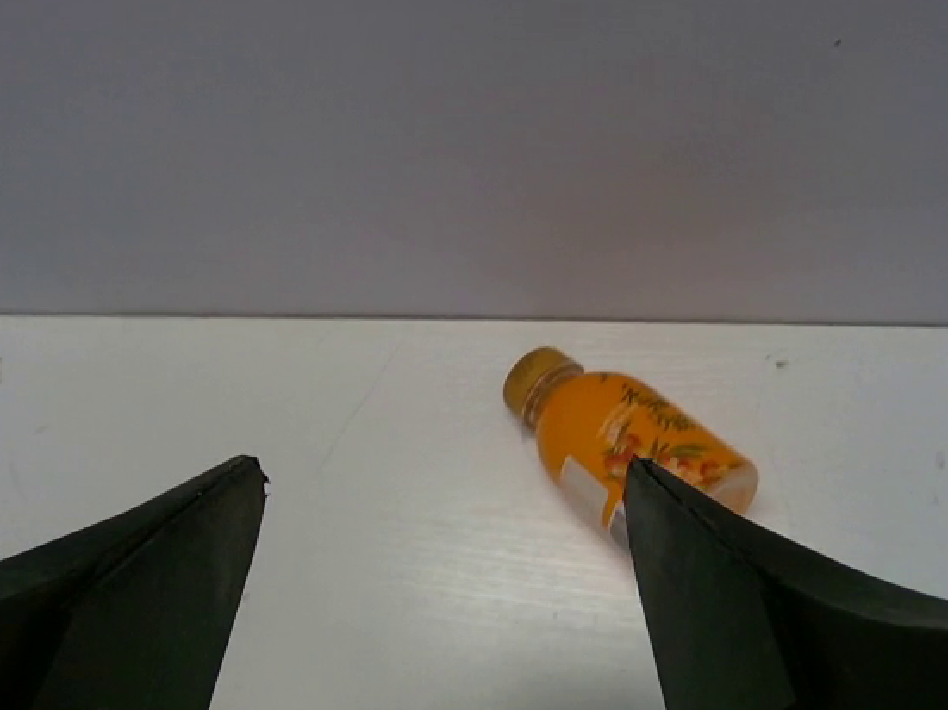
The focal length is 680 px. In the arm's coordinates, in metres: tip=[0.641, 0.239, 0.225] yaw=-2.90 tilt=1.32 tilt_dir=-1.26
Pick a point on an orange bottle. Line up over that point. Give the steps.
Orange bottle: pixel (592, 419)
Going straight down, the gripper lands at: (560, 598)
Error right in the image ≈ 0.025 m
Error up in the image ≈ 0.064 m
Image right, in the arm's axes = (cos(yaw), sin(yaw)) = (cos(-2.90), sin(-2.90)) = (-0.971, -0.239)
Image up, in the arm's axes = (-sin(yaw), cos(yaw)) = (0.239, -0.971)
Move = error right * image right + error up * image up = 0.025 * (-0.971, -0.239) + 0.064 * (0.239, -0.971) = (-0.009, -0.068) m
New position = tip + move = (0.641, 0.239) + (-0.009, -0.068) = (0.632, 0.171) m
Distance to move = sqrt((-0.009)^2 + (-0.068)^2) = 0.069 m
Lined up before moving (within 0.02 m)? 0.069 >= 0.02, so no
